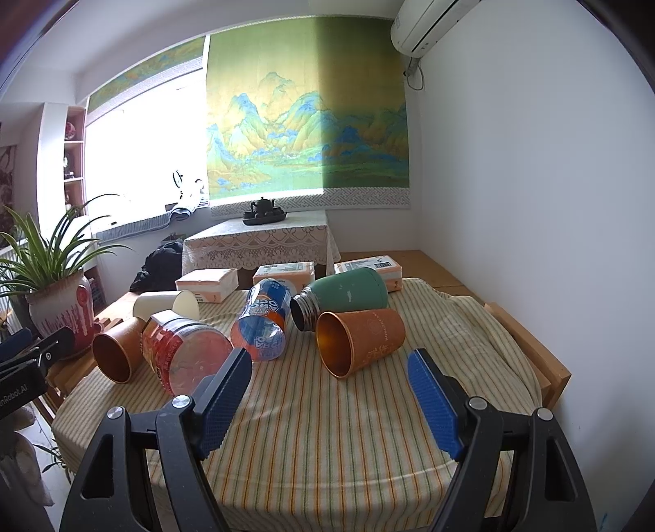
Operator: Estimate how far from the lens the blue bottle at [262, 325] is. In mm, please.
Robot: The depth is 276 millimeters.
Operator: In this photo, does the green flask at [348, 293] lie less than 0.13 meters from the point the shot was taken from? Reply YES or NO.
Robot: NO.
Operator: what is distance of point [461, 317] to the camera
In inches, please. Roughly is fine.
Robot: It's 14 inches away.
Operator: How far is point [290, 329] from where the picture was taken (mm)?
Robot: I'd say 356 millimeters.
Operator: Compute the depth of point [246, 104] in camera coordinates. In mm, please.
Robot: It's roughly 1367 millimeters from the lens.
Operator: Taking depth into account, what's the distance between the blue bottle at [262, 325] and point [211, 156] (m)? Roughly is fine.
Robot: Looks like 1.75 meters.
